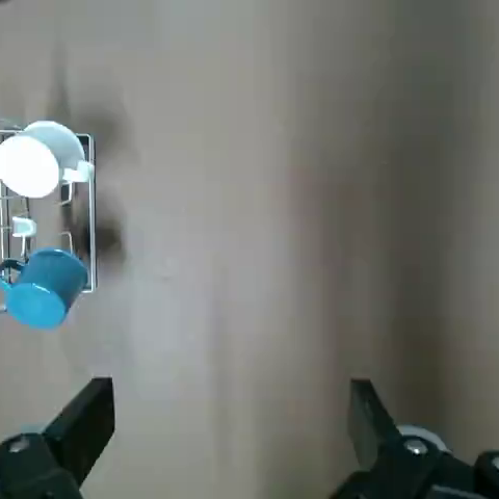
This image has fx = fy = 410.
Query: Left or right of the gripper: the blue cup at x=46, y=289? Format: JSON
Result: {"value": "left"}
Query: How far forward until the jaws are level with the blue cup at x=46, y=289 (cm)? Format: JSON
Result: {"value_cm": 28.1}
